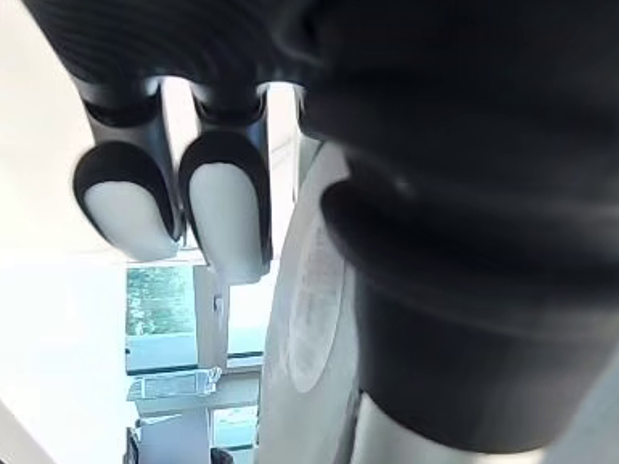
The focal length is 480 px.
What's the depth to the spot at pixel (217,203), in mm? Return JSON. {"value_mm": 104}
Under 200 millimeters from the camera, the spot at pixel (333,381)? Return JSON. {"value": true}
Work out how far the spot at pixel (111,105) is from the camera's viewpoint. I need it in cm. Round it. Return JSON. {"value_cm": 10}
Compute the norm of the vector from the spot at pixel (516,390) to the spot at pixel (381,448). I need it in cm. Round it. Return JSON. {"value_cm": 2}
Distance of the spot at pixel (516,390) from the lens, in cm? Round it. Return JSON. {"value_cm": 6}
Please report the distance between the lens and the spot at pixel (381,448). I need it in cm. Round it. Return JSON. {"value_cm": 7}
